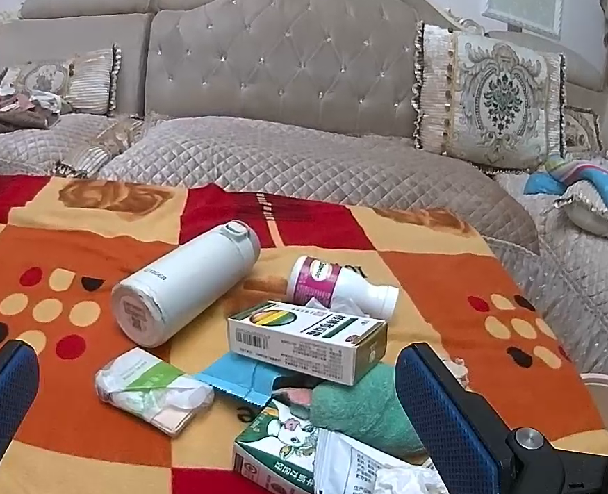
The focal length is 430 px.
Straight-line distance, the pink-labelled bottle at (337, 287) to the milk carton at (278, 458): 19.9 cm.
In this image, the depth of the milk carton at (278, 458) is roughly 23.5 cm.
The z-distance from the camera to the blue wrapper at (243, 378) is 30.0 cm.
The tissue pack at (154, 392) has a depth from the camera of 28.0 cm.
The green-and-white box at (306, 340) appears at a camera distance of 26.4 cm.
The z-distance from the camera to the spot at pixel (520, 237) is 123.2 cm.
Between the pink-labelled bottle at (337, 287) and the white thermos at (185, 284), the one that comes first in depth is the white thermos.
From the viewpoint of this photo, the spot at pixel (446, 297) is 48.7 cm away.
